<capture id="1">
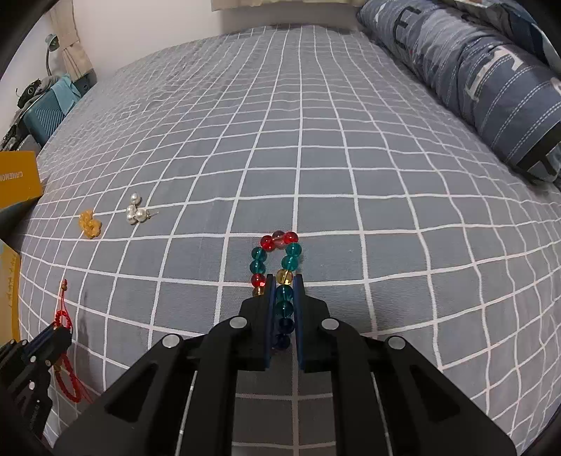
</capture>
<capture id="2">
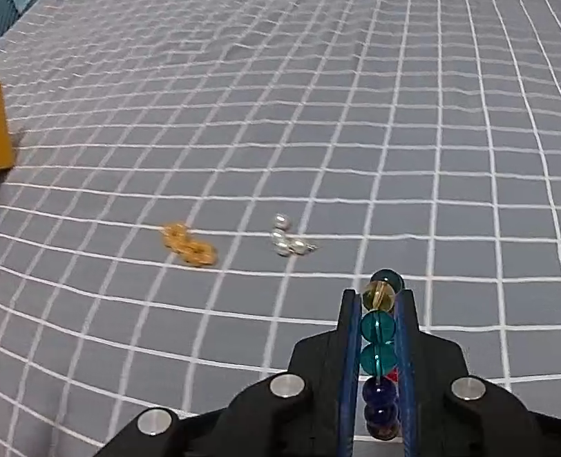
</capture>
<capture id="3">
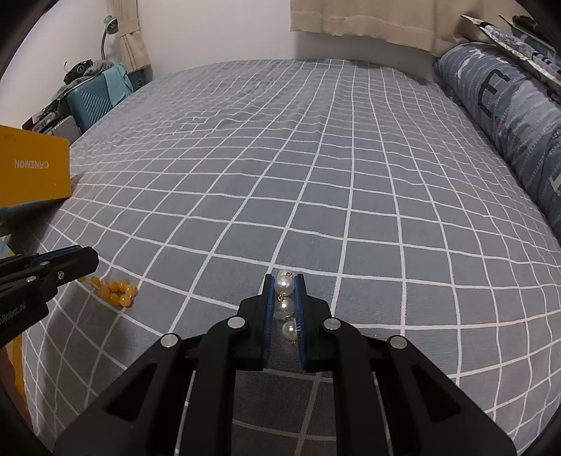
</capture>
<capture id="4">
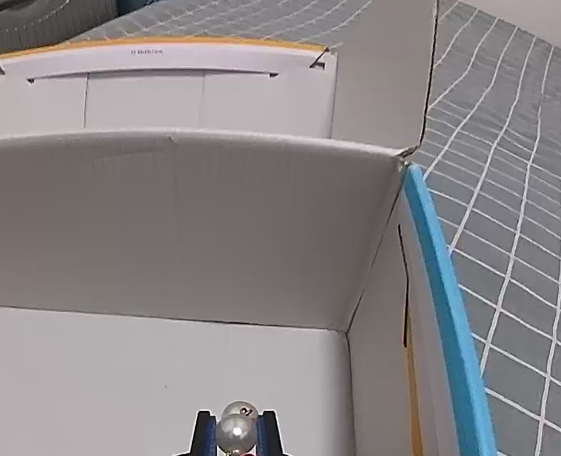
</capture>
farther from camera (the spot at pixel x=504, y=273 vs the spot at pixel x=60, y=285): spot at pixel x=504, y=273
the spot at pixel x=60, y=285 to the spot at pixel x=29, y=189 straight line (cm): 6.7
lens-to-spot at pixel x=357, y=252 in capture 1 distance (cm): 14.5
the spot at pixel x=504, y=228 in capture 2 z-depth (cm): 28.9
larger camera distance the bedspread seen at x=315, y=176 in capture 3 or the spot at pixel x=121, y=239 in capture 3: bedspread seen at x=315, y=176 in capture 3
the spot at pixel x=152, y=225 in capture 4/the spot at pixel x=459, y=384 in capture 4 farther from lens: spot at pixel x=152, y=225 in capture 4
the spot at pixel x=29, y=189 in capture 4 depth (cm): 17.4
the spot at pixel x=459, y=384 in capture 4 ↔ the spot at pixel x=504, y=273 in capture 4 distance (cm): 24.5
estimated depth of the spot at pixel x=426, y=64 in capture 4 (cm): 16.6
